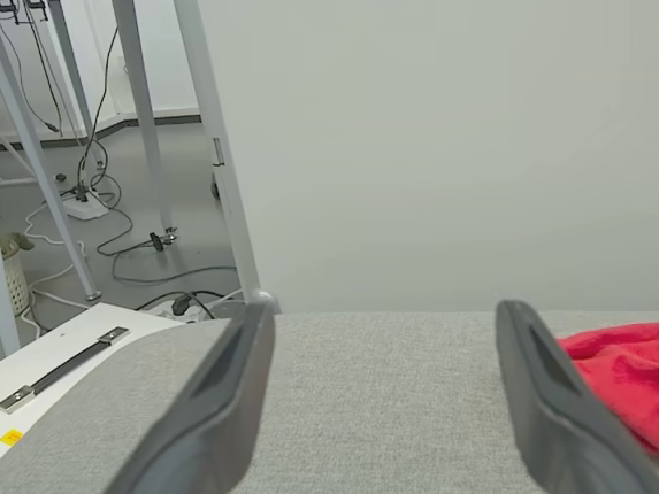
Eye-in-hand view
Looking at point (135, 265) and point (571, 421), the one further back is point (135, 265).
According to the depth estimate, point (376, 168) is 64.5 centimeters from the camera.
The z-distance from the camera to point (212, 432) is 7.7 centimeters.
